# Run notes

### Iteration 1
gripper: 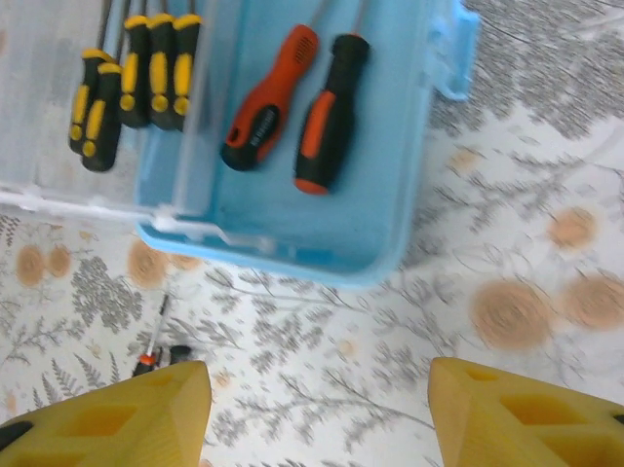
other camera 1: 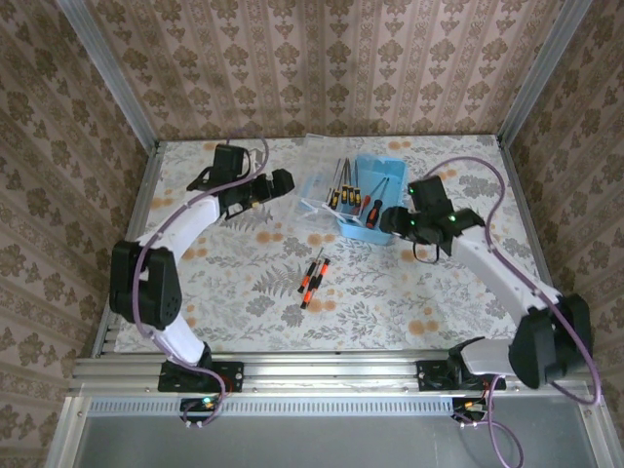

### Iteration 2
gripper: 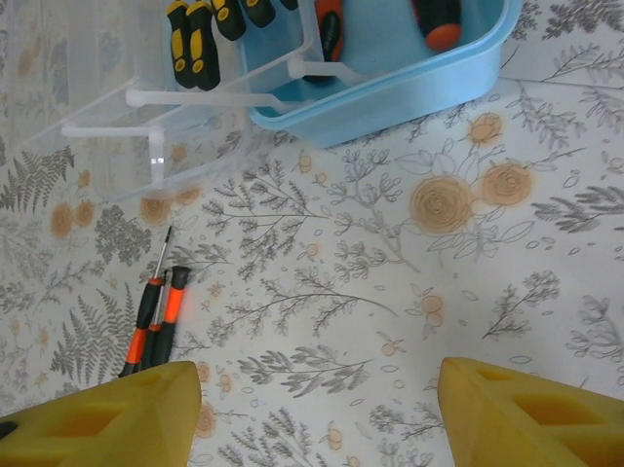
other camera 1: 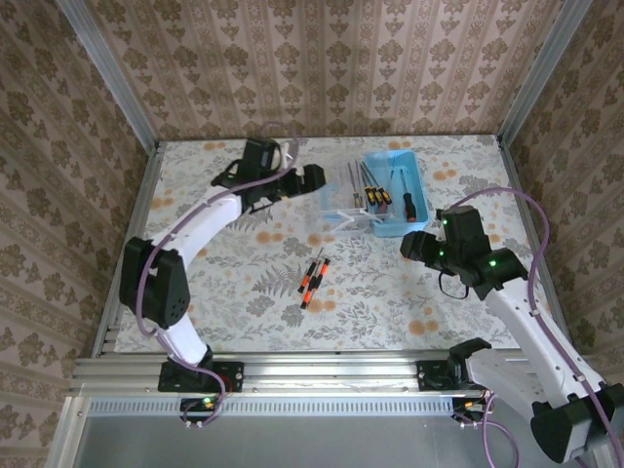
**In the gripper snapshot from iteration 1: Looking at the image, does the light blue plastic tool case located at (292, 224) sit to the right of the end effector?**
no

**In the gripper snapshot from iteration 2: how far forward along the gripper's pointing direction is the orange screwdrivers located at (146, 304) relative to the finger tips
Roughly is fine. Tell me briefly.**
Close to 0.21 m.

